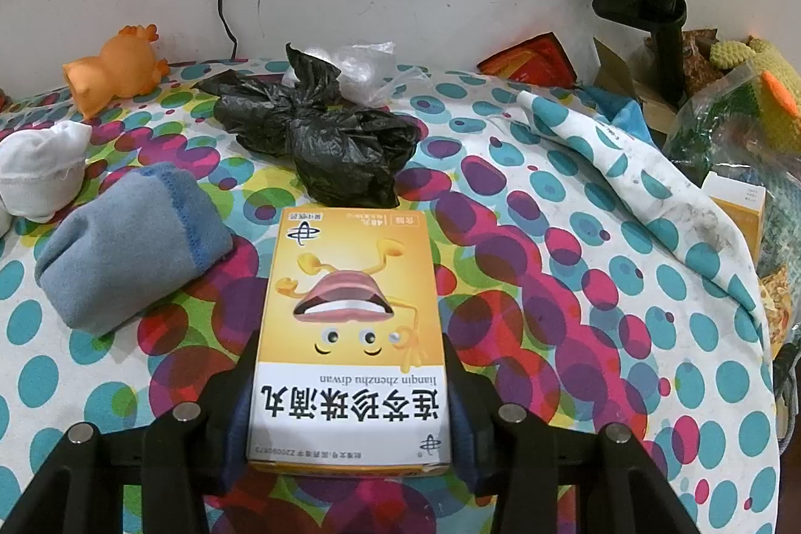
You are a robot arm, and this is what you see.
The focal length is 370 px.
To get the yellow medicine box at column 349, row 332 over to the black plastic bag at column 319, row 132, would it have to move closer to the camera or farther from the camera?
farther
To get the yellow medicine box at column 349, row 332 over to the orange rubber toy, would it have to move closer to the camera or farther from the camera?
farther
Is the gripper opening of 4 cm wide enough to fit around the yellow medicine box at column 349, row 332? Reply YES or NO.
NO
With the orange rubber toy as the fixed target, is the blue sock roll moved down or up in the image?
up
